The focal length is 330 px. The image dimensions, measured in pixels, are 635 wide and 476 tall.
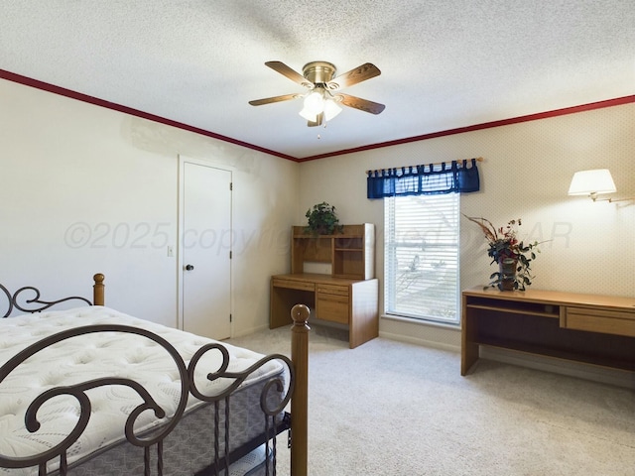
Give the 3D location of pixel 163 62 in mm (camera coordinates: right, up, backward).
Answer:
(-1062, 1206, -2295)

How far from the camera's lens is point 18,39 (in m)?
2.03

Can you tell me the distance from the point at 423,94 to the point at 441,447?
2586mm

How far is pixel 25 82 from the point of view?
8.25 ft

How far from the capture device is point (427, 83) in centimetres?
260

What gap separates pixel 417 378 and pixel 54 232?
129 inches

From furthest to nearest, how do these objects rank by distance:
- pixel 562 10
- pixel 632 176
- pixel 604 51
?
pixel 632 176 > pixel 604 51 > pixel 562 10

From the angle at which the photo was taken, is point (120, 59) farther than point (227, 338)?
No

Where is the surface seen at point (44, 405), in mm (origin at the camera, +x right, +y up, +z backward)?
(-785, -480, -957)

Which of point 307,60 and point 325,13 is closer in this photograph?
point 325,13

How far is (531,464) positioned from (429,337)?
2.01 metres

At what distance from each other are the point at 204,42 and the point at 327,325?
3.67 metres

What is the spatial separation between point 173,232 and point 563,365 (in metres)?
3.99

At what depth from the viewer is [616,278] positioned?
287 centimetres

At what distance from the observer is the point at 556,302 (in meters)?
2.60

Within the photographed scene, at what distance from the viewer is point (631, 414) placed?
7.77 feet

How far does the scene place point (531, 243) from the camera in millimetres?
3262

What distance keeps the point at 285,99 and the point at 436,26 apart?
103 cm

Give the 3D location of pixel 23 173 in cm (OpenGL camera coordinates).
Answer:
(-222, 49, -252)

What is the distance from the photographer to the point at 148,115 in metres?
3.24

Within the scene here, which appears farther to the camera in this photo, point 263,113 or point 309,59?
point 263,113

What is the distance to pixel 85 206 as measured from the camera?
2.85 meters

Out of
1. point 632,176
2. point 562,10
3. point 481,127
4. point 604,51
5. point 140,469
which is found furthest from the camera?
point 481,127
